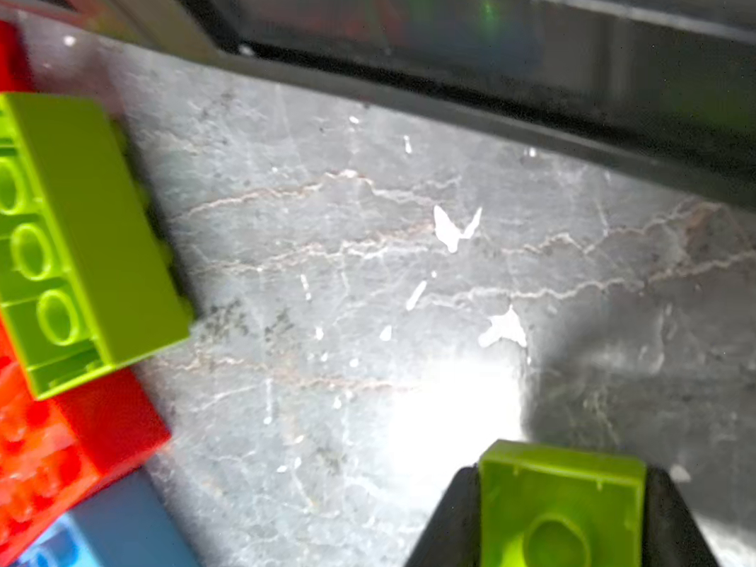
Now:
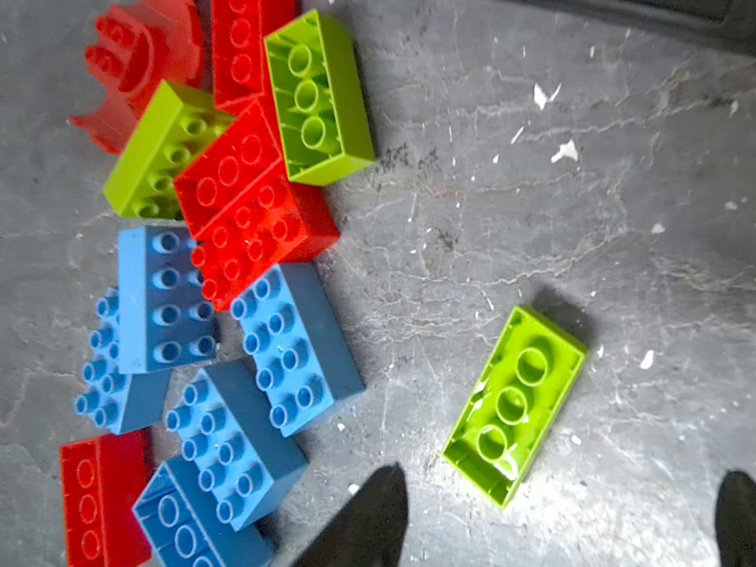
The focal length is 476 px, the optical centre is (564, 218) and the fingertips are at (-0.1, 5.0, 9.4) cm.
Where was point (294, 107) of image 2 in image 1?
[16, 271]
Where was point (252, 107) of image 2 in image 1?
out of view
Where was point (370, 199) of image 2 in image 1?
[203, 383]
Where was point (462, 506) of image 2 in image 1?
out of view
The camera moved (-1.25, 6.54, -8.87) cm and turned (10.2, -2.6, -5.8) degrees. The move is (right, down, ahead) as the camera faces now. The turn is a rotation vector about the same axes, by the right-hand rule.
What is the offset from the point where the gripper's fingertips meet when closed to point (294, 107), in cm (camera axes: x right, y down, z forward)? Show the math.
Same point in image 1: (16, 271)
Lens distortion: small
With the camera's turn undone = (16, 271) rotated by (-10.2, 2.6, 5.8) degrees = (44, 300)
Disparity in x = 44 - 294 = -250 px
Pixels from centre = 44 - 564 = -520 px
Depth = (focal length × move right - pixels from centre × move ahead) / disparity = (476 × (-1.25) - (-520) × (-8.87)) / (-250) = (-595 - 4612.4) / (-250) = -5207.4 / (-250) = 20.8 cm
Right of the camera ≈ -11.8 cm
Down from the camera ≈ -4.6 cm
Offset = (right, down, depth) - fingertips = (-11.8, -4.6, 20.8) - (-0.1, 5.0, 9.4) = (-11.7, -9.6, 11.4) cm
Between the fingers? no
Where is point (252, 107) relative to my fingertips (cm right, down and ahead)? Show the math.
Same point in image 1: out of view, so can't triangulate
Depth by eye ≈ 21.4 cm
Right of the camera ≈ -14.0 cm
Down from the camera ≈ -4.7 cm
Offset = (right, down, depth) - fingertips = (-14.0, -4.7, 21.4) - (-0.1, 5.0, 9.4) = (-13.9, -9.7, 12.0) cm
Between the fingers? no
